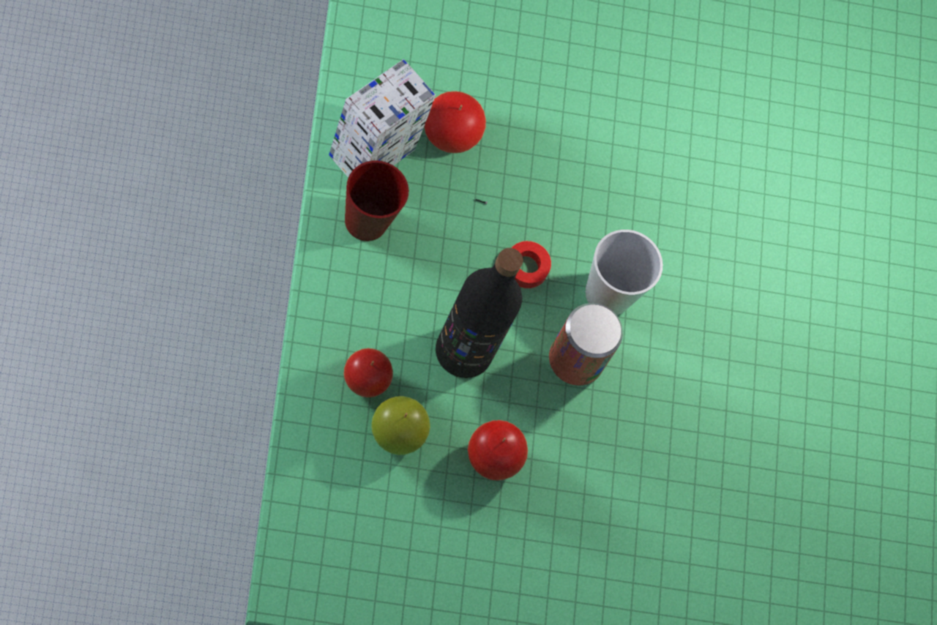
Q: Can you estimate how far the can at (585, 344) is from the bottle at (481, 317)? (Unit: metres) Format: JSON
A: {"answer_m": 0.17}
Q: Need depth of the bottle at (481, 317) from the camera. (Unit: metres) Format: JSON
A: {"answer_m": 3.03}
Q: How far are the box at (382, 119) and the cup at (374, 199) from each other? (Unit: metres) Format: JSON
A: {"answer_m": 0.16}
